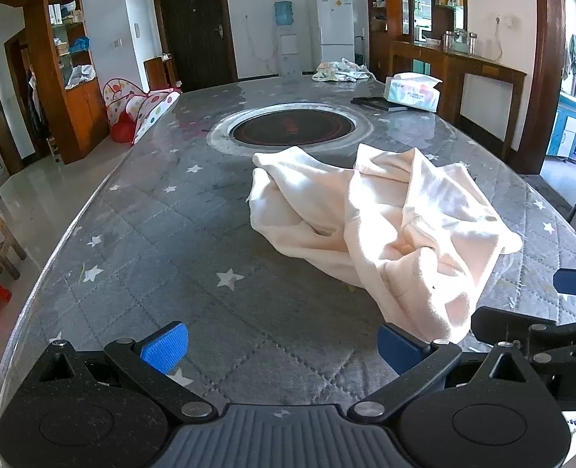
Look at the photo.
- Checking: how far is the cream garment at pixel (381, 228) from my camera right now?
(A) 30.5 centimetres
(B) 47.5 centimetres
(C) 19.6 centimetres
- C
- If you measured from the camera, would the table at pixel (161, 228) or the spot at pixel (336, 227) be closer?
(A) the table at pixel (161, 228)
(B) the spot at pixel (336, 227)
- B
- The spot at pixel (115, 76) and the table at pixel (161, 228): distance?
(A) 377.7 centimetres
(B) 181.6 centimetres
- A
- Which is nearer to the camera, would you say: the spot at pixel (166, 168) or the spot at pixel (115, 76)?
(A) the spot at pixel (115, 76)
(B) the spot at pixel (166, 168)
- B
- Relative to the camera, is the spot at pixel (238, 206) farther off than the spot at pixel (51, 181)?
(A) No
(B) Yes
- A
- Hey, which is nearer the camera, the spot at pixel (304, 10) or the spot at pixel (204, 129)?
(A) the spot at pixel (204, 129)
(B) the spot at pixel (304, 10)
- A
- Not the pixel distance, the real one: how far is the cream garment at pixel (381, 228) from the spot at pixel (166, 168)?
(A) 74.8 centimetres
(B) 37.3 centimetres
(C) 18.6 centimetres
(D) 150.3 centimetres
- B
